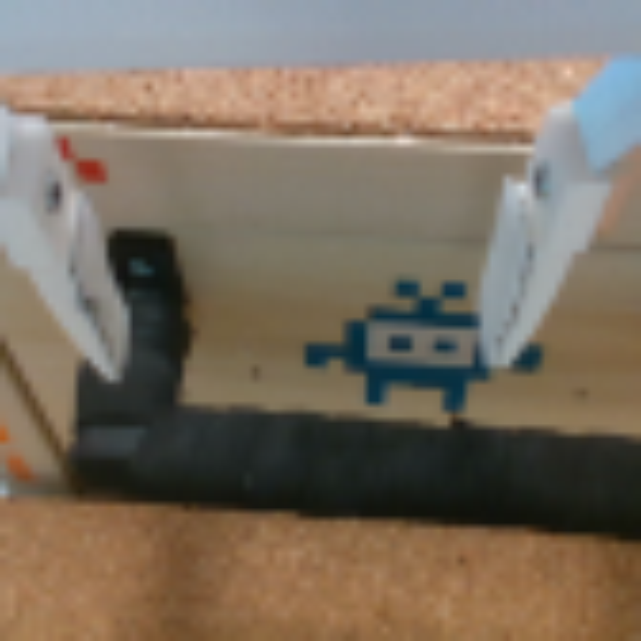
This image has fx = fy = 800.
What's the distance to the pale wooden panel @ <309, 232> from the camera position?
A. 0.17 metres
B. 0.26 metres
B. 0.26 metres
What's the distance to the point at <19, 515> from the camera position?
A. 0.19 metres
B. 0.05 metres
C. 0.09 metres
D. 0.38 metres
D. 0.38 metres
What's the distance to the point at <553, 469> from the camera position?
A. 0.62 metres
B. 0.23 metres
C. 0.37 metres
B. 0.23 metres
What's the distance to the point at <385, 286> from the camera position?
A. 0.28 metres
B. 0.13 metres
A. 0.28 metres
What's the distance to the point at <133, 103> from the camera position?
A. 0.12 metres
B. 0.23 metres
B. 0.23 metres
